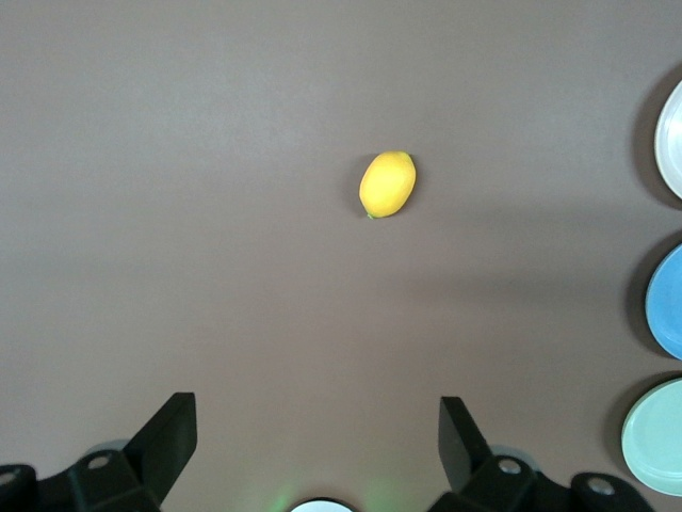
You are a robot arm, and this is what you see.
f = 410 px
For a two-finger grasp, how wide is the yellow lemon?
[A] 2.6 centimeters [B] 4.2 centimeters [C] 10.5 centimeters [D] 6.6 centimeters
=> D
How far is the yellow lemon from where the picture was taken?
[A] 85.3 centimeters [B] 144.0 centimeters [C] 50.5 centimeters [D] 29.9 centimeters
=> C
